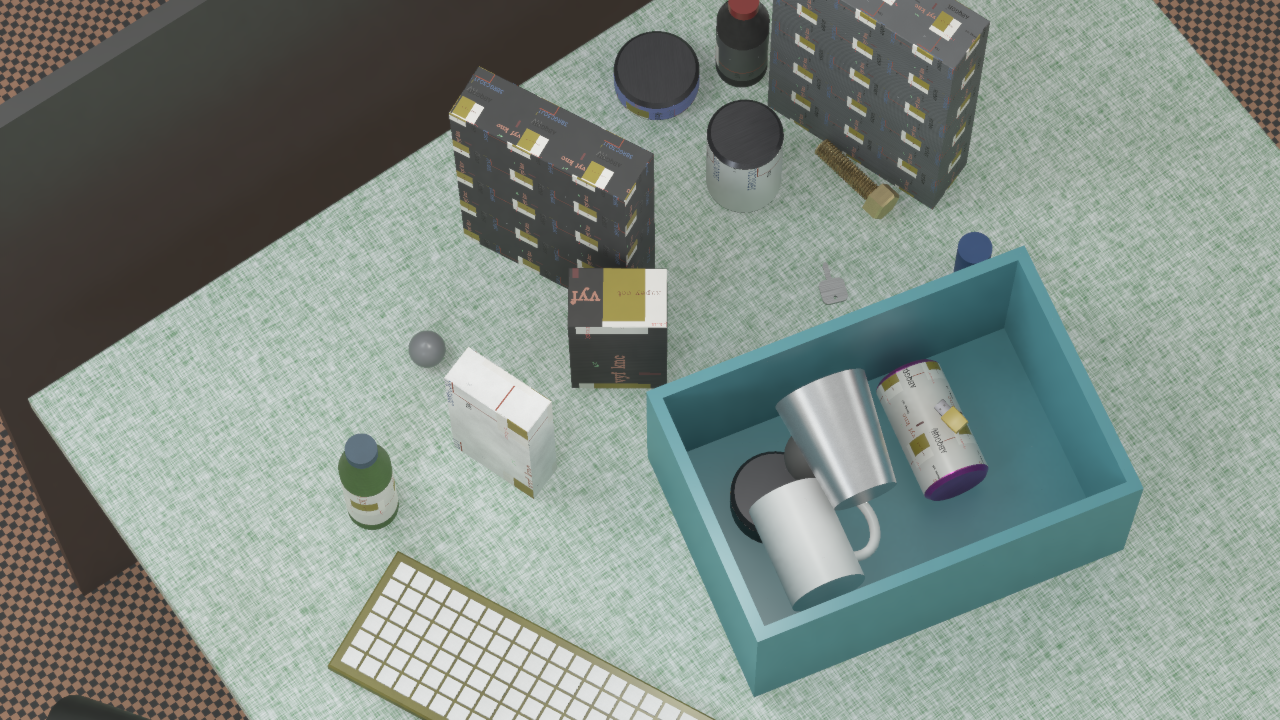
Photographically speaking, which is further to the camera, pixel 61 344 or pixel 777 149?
pixel 61 344

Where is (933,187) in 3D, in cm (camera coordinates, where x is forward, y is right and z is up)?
(376.9, 28.4, 16.7)

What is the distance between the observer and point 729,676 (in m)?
3.64

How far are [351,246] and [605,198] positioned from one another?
0.37m

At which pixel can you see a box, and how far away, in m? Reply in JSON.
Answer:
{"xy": [501, 422], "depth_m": 3.564}

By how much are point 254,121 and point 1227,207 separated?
958mm

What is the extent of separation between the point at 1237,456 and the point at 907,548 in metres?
0.33

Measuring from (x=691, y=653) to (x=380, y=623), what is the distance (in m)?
0.29

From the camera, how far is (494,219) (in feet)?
12.22

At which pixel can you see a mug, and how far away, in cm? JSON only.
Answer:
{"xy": [810, 543], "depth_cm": 357.2}

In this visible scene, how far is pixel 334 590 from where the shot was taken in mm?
3675

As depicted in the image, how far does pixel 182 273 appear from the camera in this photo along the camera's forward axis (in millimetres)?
4007

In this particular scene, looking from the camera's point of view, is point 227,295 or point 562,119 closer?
point 562,119

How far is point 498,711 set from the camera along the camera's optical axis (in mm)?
3612

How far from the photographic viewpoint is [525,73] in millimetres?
4134

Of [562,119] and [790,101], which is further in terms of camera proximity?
[790,101]

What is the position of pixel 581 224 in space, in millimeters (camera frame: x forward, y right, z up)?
(3618, -54, 126)

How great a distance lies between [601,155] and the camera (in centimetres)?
353.0

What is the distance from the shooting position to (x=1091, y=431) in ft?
11.76
